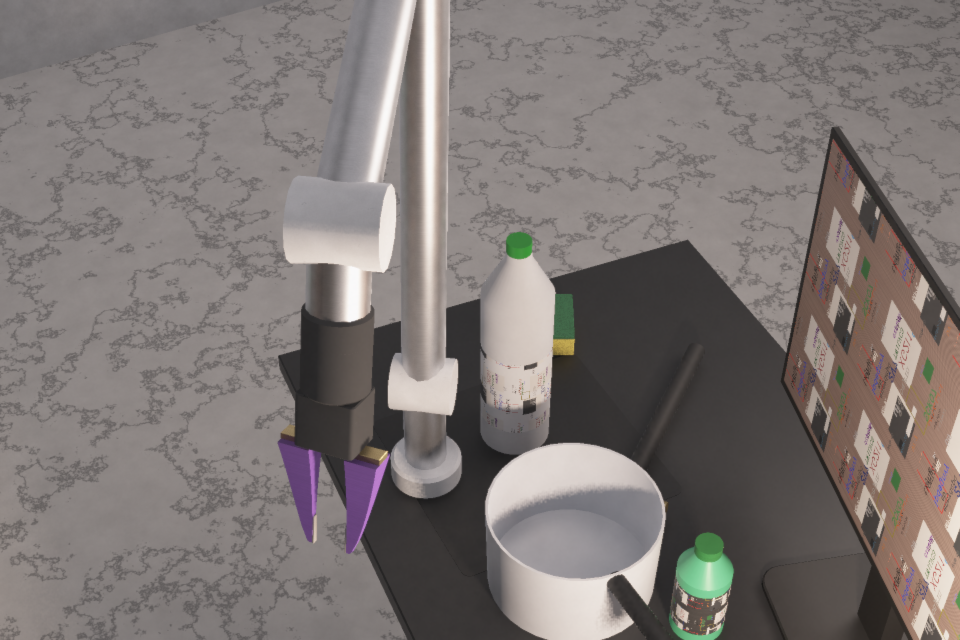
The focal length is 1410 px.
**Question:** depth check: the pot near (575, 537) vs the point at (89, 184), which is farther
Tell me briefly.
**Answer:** The point at (89, 184), by depth.

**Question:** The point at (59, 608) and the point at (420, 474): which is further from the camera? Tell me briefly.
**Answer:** The point at (59, 608).

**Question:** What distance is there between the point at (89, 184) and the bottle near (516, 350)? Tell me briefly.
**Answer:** Best guess: 7.0ft.

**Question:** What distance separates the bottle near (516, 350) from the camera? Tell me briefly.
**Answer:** Looks like 5.4ft.

